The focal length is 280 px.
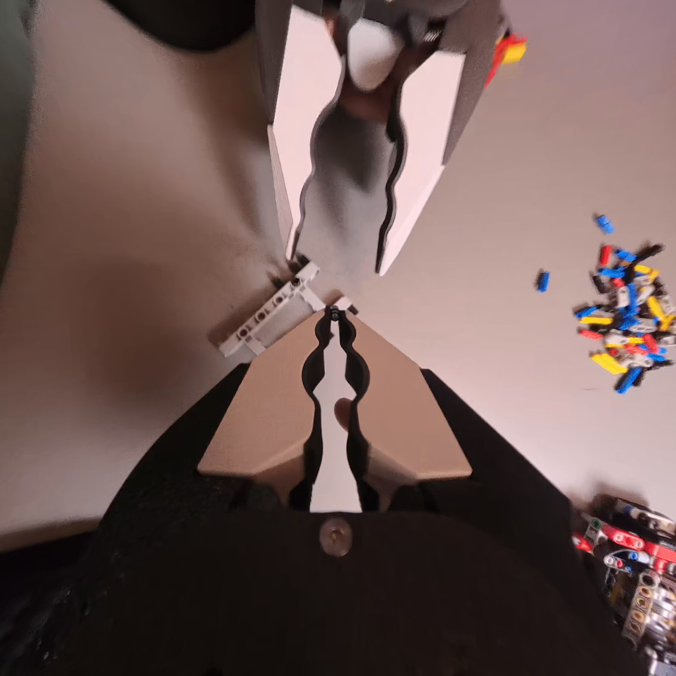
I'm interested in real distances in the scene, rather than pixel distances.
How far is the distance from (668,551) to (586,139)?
307 millimetres

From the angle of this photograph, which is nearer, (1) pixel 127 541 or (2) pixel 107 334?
(1) pixel 127 541

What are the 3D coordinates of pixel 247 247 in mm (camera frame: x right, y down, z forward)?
(-63, -63, 198)

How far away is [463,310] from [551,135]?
162 mm

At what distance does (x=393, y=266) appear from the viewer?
209mm

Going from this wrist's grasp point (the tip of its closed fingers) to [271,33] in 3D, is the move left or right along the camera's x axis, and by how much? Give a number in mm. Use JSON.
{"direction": "left", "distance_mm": 27}

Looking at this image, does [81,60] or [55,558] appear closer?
[55,558]

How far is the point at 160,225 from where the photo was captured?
7.57 inches

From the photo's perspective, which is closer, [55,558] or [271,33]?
[271,33]

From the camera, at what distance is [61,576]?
0.519 ft

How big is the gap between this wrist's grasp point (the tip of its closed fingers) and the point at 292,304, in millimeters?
58

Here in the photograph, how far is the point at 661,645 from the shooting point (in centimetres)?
16.9

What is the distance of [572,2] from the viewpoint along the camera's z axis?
0.237 meters

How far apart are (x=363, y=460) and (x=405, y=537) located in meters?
0.024

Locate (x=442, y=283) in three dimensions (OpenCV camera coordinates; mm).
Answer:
(78, -41, 212)

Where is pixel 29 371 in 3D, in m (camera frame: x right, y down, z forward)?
(-0.195, 0.021, 0.179)

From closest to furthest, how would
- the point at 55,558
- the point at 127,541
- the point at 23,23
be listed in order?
the point at 127,541, the point at 55,558, the point at 23,23

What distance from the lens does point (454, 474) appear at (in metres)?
0.064

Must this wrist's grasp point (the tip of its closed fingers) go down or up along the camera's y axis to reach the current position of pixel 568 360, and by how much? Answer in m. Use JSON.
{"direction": "down", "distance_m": 0.032}

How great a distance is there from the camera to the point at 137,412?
185 millimetres

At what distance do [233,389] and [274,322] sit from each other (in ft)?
0.380

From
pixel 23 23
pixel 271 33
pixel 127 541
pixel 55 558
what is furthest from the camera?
pixel 23 23

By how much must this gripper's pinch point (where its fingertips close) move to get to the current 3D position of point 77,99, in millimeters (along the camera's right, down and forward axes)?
(-175, -146, 38)

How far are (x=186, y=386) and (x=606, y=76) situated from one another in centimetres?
41.3

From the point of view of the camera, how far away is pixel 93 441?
181 mm

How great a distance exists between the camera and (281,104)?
0.127 m

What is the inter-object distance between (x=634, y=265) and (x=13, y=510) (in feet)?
1.509
